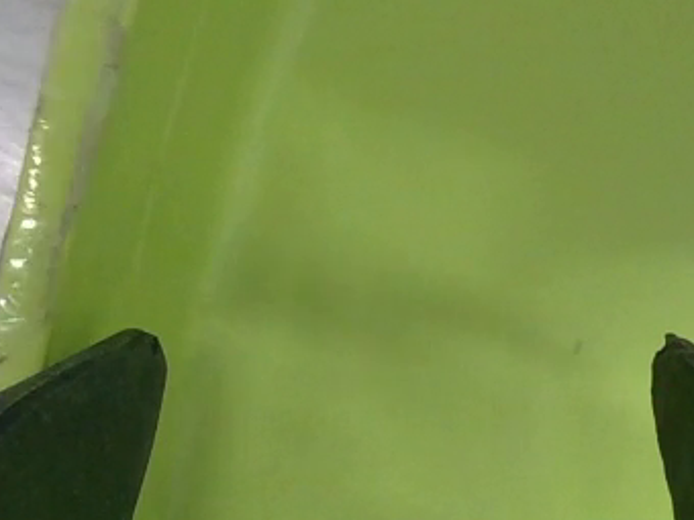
> Point x=690, y=156 — depth? Measure in millimetres.
202
> How far off is point x=25, y=470 from whoever took this picture? Measure in millimetres.
107
> How far away from the viewer does point x=329, y=357 sit? Measure in millimetres.
216
